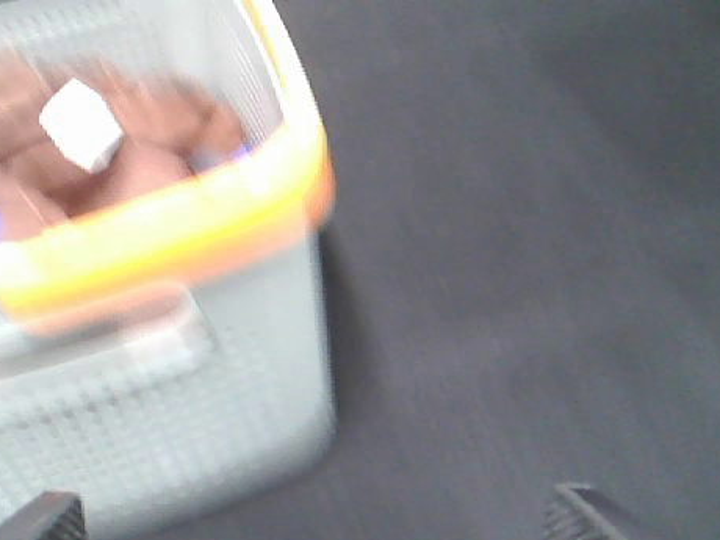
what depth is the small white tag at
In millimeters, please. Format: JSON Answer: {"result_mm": 455}
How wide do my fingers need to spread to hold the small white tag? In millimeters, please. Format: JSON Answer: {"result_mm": 52}
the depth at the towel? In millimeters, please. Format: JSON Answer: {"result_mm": 472}
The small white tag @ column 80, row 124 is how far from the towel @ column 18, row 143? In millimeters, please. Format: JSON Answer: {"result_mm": 47}
